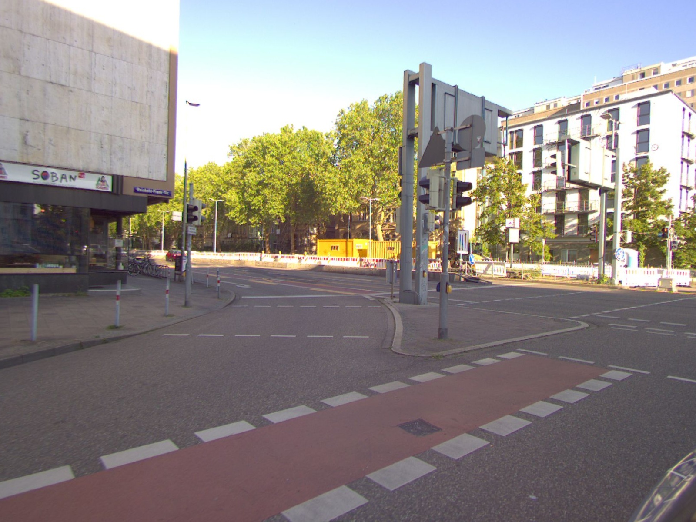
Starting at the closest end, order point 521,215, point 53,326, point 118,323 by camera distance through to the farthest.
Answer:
point 53,326
point 118,323
point 521,215

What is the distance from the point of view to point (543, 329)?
29.9 ft

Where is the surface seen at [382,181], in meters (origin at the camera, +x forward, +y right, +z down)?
(49.97, 3.99, -8.82)

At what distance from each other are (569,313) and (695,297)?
327 inches

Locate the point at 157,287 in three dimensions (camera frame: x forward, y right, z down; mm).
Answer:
(16122, -7204, 954)

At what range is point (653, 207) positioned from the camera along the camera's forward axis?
41.9 m

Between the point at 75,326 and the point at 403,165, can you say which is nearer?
the point at 75,326

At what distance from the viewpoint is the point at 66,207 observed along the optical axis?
40.8 feet

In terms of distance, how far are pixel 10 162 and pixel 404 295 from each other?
463 inches

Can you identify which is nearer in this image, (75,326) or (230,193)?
(75,326)

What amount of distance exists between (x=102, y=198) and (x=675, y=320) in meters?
15.9

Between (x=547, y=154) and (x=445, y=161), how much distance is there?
171ft

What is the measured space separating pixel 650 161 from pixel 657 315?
122ft

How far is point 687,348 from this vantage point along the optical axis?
7.38 m

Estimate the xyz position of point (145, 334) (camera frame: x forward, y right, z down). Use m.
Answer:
(8.16, -3.88, 1.36)

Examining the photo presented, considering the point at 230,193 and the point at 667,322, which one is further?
the point at 230,193

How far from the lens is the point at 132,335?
8.10 metres

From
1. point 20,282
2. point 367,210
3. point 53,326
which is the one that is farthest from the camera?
point 367,210

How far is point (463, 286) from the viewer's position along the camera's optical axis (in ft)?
67.7

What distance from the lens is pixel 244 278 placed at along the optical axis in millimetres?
24334

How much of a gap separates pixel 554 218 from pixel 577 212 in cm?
270

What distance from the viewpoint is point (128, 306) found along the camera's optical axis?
11.3m

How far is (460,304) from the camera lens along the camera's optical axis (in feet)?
44.1
